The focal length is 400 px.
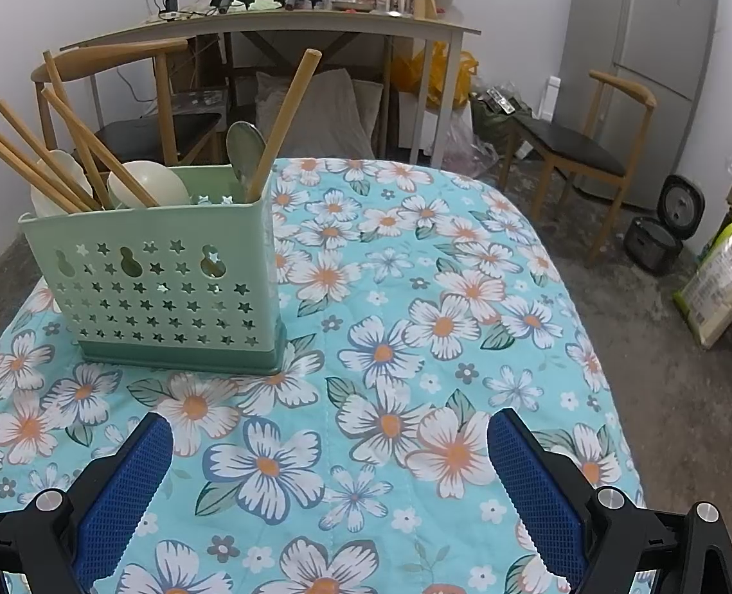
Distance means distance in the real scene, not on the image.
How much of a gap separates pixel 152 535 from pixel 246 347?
0.148 metres

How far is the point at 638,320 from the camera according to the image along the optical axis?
1.144 meters

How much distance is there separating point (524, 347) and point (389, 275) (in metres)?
0.141

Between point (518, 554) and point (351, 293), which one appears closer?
point (518, 554)

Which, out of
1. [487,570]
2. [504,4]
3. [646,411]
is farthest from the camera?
[504,4]

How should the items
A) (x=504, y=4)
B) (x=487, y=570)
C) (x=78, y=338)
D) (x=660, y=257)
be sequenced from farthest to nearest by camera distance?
(x=504, y=4)
(x=660, y=257)
(x=78, y=338)
(x=487, y=570)

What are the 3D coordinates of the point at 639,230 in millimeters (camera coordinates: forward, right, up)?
(1367, 1165, 288)

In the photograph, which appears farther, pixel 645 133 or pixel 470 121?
pixel 470 121

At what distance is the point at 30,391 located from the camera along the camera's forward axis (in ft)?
0.754

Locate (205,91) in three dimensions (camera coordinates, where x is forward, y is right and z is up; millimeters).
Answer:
(1297, -605, 808)

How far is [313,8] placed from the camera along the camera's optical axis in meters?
1.184

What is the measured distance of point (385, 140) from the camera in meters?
1.661

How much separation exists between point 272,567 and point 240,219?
199 mm

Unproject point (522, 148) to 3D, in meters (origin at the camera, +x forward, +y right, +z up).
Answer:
(1.999, 0.893, 0.833)

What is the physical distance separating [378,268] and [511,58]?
2.163 metres

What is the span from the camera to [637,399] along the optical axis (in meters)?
0.904

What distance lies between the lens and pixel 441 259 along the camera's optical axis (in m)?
0.393

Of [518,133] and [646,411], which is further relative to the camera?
[518,133]

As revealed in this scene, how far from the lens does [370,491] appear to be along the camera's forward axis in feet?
0.734

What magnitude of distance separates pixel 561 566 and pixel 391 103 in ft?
6.144

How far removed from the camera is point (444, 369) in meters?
0.297

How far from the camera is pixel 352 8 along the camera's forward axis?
1.126 metres

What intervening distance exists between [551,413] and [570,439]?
0.026m
